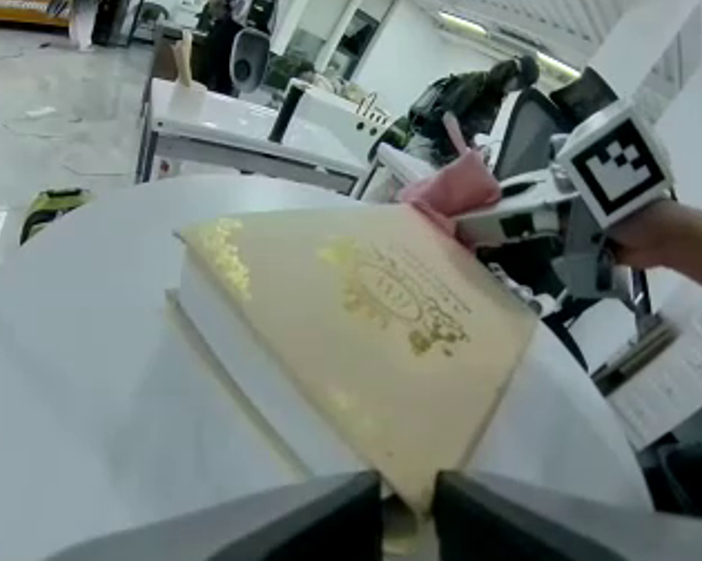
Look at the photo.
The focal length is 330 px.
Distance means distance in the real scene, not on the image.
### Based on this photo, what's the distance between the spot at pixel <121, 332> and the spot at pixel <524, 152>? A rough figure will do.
Roughly 1.2m in a straight line.

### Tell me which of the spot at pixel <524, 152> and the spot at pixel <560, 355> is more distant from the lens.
The spot at pixel <524, 152> sits farther back.

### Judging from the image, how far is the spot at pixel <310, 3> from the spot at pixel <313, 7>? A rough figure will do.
Approximately 0.1m.

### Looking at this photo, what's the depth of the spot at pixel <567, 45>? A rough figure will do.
It's about 3.2m away.

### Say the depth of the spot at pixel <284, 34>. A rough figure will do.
The camera is 5.2m from the spot at pixel <284, 34>.

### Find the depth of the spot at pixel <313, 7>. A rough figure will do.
Roughly 5.1m.

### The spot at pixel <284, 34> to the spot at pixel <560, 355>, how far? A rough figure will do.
6.7m or so.

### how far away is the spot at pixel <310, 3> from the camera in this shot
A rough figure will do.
Around 5.1m.

